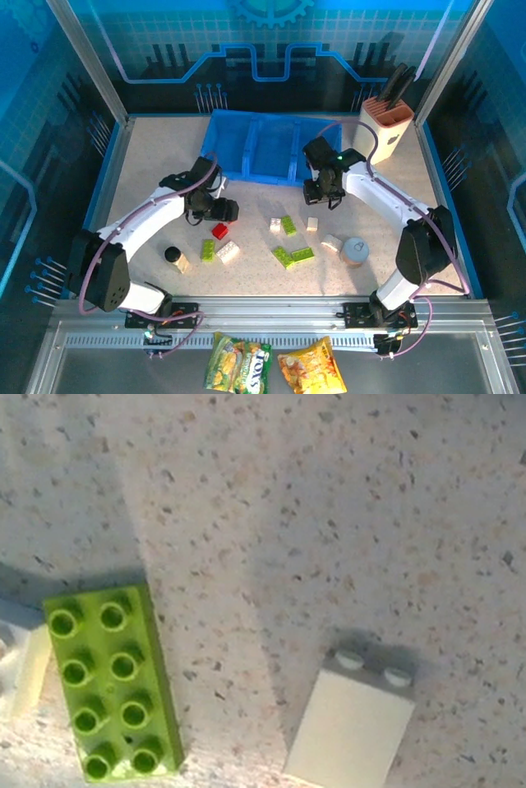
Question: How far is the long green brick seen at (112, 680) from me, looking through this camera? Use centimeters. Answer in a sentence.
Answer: The long green brick seen at (112, 680) lies at roughly 21.6 cm from the camera.

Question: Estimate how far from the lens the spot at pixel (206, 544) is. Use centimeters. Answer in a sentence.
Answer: In camera coordinates, the spot at pixel (206, 544) has a depth of 21.4 cm.

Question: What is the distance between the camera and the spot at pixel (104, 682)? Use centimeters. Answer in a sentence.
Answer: The distance from the camera to the spot at pixel (104, 682) comes out to 21.7 cm.

